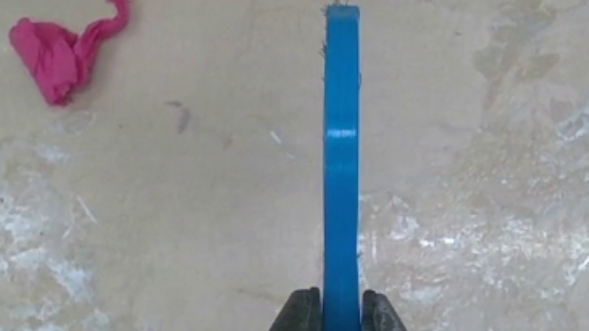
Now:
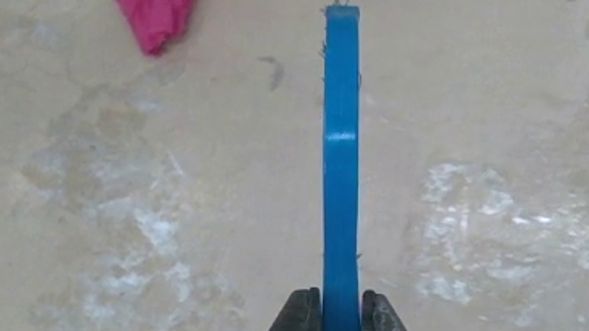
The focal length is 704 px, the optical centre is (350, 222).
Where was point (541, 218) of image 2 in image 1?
[446, 240]
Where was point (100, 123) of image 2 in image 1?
[7, 175]
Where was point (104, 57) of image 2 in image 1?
[7, 109]
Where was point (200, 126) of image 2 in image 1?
[110, 172]
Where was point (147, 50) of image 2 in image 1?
[52, 101]
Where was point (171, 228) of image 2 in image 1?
[87, 275]
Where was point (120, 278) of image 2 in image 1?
[36, 329]
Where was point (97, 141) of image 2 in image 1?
[5, 193]
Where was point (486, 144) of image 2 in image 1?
[389, 173]
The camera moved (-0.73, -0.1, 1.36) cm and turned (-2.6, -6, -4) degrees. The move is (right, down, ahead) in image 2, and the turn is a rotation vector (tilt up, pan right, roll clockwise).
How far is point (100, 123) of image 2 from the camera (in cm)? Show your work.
In image 1: (7, 175)
Lens distortion: small
Without the rotation = (7, 175) rotated by (2.6, 6, 4) degrees = (98, 125)
Parallax in x = 98 − 100 = -2 px, too small to triangulate
Depth by eye ≈ 40.0 cm
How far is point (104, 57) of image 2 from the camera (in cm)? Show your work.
In image 1: (7, 109)
Lens distortion: small
Without the rotation = (7, 109) rotated by (2.6, 6, 4) degrees = (101, 61)
Parallax in y = 61 − 57 = 4 px, too small to triangulate
Depth by eye ≈ 40.3 cm
